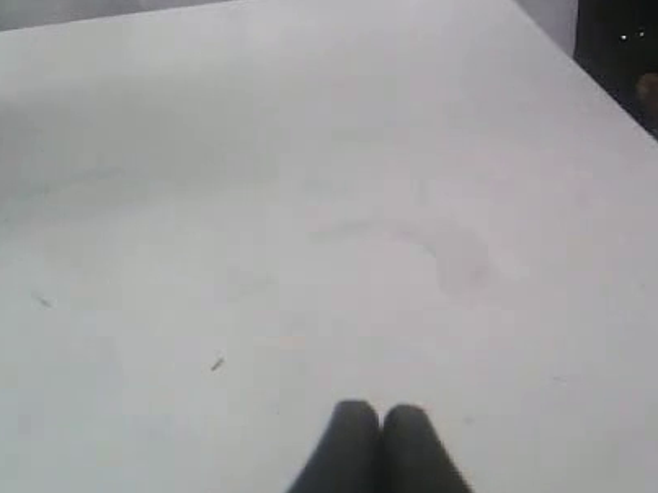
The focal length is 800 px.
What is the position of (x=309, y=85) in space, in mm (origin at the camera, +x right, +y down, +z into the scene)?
(-13, -111, 560)

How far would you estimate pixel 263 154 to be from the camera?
0.49 m

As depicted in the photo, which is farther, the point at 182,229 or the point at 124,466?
the point at 182,229

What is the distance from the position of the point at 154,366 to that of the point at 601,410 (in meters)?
0.19

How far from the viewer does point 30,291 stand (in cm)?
40.8

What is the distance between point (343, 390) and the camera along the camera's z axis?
13.13 inches

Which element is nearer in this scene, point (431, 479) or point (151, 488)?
point (431, 479)

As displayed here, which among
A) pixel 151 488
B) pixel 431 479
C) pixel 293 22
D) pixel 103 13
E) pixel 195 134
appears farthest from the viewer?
pixel 103 13

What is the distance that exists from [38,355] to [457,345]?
187 mm

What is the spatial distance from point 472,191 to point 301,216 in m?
0.10

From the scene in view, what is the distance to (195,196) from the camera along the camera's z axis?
462 mm

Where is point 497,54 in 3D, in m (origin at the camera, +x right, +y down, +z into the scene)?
(0.120, -0.138, 0.572)

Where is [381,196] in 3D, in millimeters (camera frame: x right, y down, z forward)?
(29, -28, 443)

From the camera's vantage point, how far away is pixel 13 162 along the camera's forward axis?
0.51 metres

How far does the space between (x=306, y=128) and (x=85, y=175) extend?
13.6 centimetres

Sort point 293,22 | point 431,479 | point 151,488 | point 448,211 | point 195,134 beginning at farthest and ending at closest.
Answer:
point 293,22
point 195,134
point 448,211
point 151,488
point 431,479

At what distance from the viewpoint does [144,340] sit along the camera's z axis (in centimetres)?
37.2

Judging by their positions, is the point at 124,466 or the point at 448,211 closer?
the point at 124,466

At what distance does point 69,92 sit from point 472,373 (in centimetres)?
38.6

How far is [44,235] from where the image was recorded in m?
0.45

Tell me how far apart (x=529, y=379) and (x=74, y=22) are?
53.4cm

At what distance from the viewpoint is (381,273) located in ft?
1.28

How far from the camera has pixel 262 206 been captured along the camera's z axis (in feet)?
1.47
